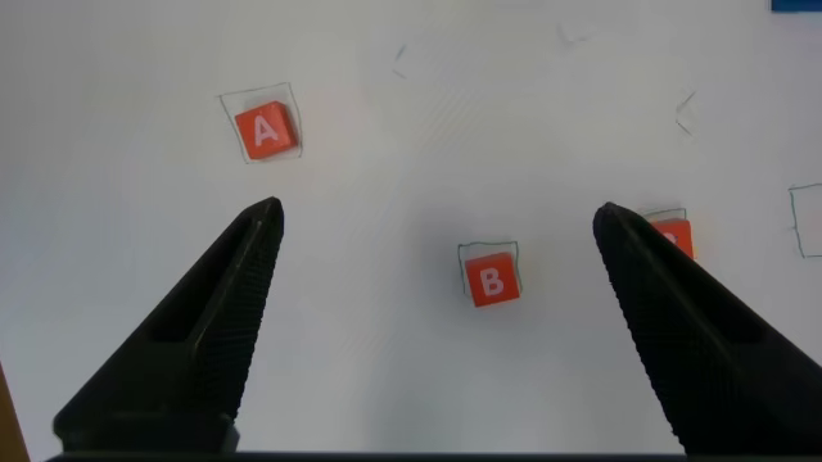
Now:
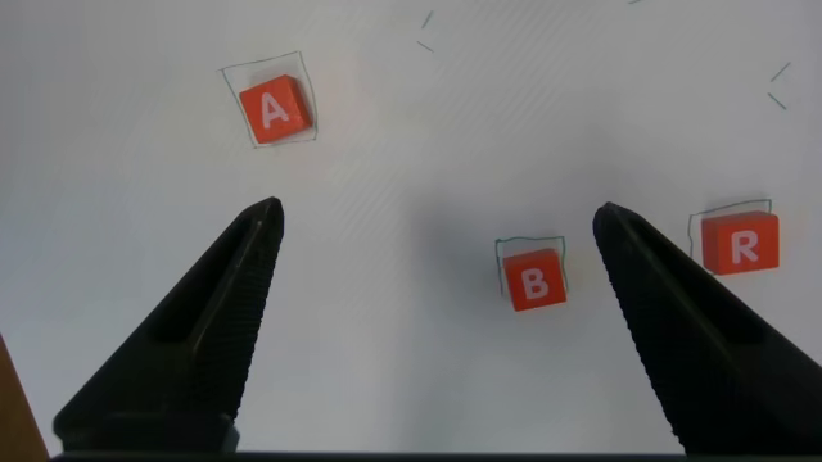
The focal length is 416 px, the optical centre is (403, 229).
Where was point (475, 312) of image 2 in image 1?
[442, 310]
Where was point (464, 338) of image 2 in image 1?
[432, 334]
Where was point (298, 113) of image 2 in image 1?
[286, 134]
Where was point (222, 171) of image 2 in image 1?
[217, 184]
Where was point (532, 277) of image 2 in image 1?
[489, 276]
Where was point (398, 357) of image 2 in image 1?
[373, 353]
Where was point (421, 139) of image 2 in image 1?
[393, 156]
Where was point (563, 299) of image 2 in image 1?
[516, 296]
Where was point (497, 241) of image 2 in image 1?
[459, 246]
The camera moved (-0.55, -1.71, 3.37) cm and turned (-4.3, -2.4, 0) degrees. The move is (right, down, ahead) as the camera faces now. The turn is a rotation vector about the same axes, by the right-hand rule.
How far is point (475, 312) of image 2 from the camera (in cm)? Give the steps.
Match in image 1: (442, 310)
Lens distortion: small
With the camera's turn undone = (442, 310) rotated by (4.3, 2.4, 0) degrees = (459, 278)
Parallax in y = 278 - 312 = -34 px
Pixels from centre = 278 - 229 = 49 px
Depth = (focal length * move down - pixels from centre * move ahead) / parallax = (416 * (-1.71) - 49 * 3.37) / (-34) = (-711.36 - 165.13) / (-34) = -876.49 / (-34) = 25.8 cm
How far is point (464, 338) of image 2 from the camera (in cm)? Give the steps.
Match in image 1: (432, 334)
Lens distortion: small
With the camera's turn undone = (432, 334) rotated by (4.3, 2.4, 0) degrees = (449, 302)
Parallax in y = 302 - 338 = -36 px
Pixels from centre = 302 - 229 = 73 px
Depth = (focal length * move down - pixels from centre * move ahead) / parallax = (416 * (-1.71) - 73 * 3.37) / (-36) = (-711.36 - 246.01) / (-36) = -957.37 / (-36) = 26.6 cm
